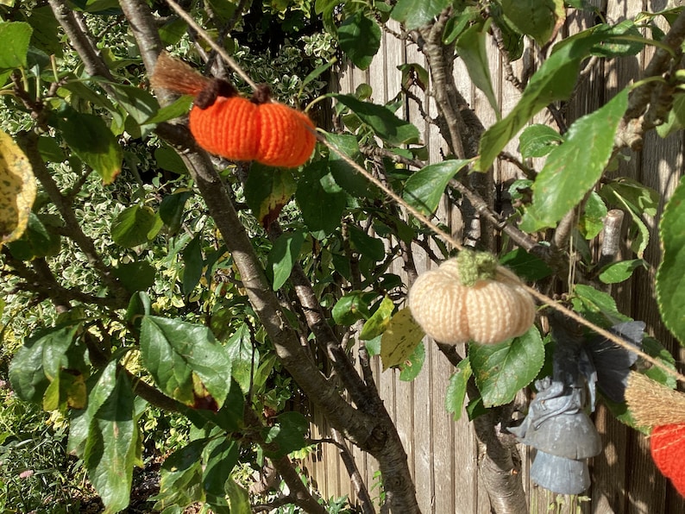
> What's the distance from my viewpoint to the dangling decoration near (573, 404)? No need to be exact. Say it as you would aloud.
Forty centimetres
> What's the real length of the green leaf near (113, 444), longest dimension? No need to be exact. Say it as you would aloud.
Nine centimetres
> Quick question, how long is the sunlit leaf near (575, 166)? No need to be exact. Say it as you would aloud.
Seven centimetres
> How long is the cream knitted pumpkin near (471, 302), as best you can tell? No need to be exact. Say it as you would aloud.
Six centimetres
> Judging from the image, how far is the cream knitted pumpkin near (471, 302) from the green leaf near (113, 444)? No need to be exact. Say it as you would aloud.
Twenty-four centimetres
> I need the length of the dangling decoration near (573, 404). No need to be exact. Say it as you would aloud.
Ten centimetres
